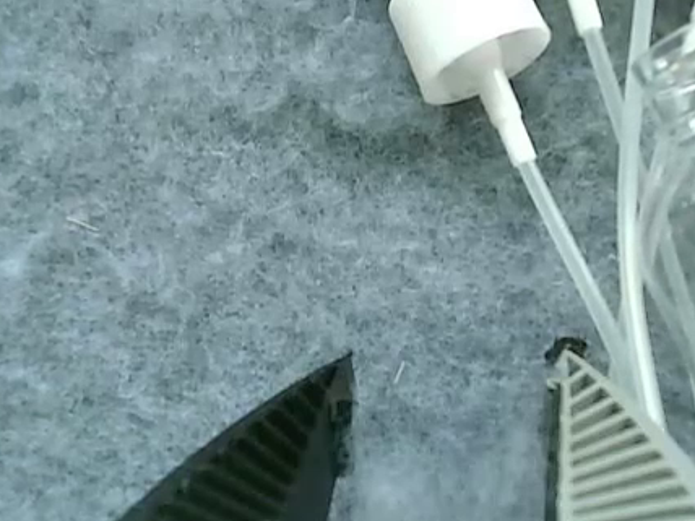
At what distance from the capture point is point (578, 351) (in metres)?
0.127

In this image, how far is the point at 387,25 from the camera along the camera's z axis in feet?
0.446

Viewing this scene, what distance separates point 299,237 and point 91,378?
1.88 inches

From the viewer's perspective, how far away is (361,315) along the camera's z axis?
134 mm

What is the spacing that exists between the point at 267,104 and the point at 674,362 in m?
0.086

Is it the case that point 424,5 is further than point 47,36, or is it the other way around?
point 47,36

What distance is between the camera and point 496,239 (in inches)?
5.16

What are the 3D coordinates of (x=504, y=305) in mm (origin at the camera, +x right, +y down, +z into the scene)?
(28, 8, 130)

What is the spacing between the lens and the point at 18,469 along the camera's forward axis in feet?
0.465

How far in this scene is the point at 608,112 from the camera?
0.425 feet

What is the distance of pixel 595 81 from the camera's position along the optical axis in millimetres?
130

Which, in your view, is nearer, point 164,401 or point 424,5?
point 424,5

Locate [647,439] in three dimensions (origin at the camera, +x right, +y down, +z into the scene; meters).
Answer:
(0.041, 0.025, 0.099)

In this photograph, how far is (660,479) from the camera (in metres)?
0.092

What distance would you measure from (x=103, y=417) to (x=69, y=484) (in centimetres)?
1.4

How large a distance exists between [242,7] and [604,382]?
9.4 centimetres

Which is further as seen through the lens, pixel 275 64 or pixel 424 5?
pixel 275 64
